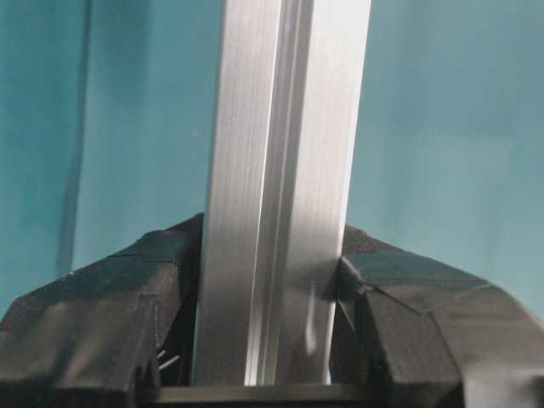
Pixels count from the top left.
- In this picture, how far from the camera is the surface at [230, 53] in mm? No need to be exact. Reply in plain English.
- The camera sees the surface at [230, 53] at a depth of 107 mm.
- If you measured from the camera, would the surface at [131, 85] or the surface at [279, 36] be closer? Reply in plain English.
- Of the surface at [131, 85] and the surface at [279, 36], the one in front from the camera's view is the surface at [279, 36].
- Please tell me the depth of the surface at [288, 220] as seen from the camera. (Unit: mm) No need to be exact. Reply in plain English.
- Measured from the camera, the surface at [288, 220] is 111 mm away.
